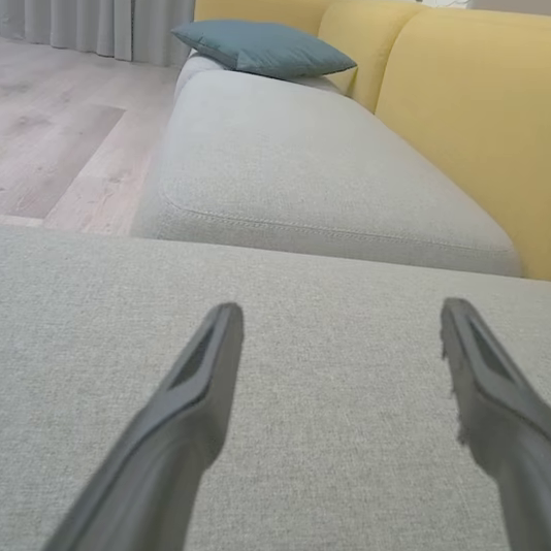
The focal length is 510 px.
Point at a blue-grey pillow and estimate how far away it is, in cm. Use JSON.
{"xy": [258, 47], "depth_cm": 161.6}
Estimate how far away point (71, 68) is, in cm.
277.1
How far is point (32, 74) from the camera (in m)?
2.44
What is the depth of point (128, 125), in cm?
205.1
